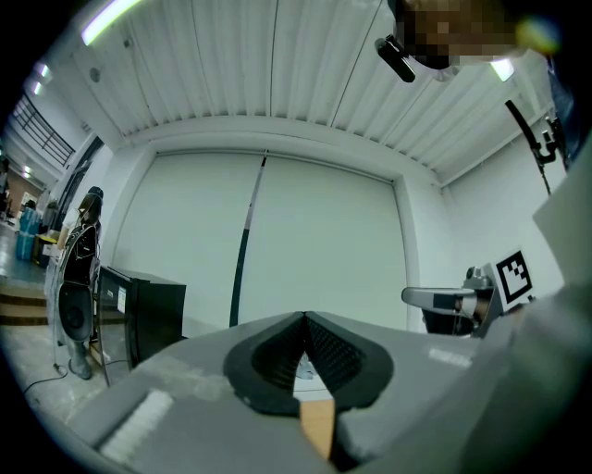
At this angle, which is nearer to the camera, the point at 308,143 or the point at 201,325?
the point at 201,325

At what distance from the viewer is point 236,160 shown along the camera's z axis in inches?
55.64

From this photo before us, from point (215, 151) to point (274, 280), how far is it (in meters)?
1.673

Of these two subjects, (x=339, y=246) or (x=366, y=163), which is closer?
(x=339, y=246)

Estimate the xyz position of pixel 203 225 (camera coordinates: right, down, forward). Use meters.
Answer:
(-0.913, -0.142, 1.171)

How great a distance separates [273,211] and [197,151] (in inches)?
53.49

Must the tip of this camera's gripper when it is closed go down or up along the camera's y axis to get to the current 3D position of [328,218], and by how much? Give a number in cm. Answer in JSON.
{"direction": "up", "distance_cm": 27.8}

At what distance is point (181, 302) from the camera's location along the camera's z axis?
0.655 metres

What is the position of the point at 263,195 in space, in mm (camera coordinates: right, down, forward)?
(-364, -450, 1350)

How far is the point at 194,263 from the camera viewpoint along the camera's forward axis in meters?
1.073

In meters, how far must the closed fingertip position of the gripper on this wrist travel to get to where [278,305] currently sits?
1.146

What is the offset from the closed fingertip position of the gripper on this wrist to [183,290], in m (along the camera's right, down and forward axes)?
(-0.712, 0.251, 0.572)

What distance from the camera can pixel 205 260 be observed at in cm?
109.7

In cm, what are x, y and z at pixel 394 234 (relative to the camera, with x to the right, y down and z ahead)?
(109.1, -6.5, 142.2)

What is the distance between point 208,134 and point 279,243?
60.35 inches

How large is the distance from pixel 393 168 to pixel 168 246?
2.679 m

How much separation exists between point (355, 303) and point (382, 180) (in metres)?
1.546

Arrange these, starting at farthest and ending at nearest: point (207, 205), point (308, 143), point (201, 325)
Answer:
point (308, 143), point (207, 205), point (201, 325)

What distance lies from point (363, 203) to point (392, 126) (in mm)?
1015

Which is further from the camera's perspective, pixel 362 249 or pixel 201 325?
pixel 362 249

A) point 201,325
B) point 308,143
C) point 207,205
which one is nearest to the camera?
point 201,325

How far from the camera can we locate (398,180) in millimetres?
1559

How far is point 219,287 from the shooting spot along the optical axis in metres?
1.062

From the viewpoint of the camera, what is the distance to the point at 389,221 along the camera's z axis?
1460 millimetres

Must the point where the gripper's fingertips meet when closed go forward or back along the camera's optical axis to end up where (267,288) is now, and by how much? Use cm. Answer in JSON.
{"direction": "forward", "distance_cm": 104.0}

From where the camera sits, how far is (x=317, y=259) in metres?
1.256

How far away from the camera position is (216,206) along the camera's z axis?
1238 mm
